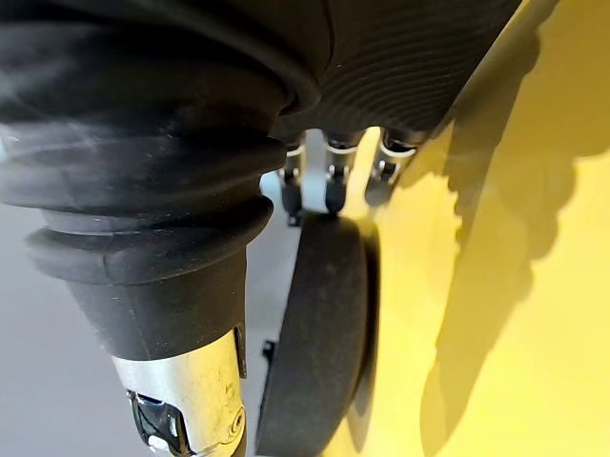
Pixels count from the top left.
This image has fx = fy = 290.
**Question:** please estimate depth for pixel (443, 376)
**Answer:** 11.6 centimetres

**Question:** Tell me the distance from the viewpoint to pixel (362, 342).
**Answer:** 18.4 centimetres

**Question:** Please compare pixel (598, 334) and pixel (470, 312) and say which is nearer to the camera.
**Answer:** pixel (598, 334)

**Question:** From the camera, how far is pixel (590, 77)?
**Answer:** 7.0 centimetres

**Question:** distance camera pixel (506, 407)
**Answer:** 8.8 centimetres

**Question:** What's the as-the-crow-flies distance from pixel (443, 376) to pixel (593, 426)?
**Answer:** 5.5 centimetres

**Question:** In this picture, how far from the camera is pixel (593, 426)?
**Answer:** 6.4 centimetres

**Question:** Judging from the image, how far is pixel (362, 342) from pixel (470, 312)?
**Answer:** 9.8 centimetres

